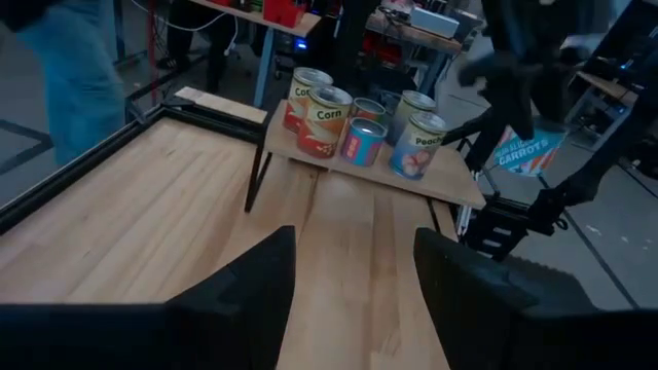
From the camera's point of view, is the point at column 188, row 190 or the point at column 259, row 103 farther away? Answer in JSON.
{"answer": "point at column 259, row 103"}
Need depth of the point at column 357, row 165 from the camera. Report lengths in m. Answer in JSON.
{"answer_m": 0.561}
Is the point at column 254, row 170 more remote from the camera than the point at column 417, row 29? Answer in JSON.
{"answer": false}
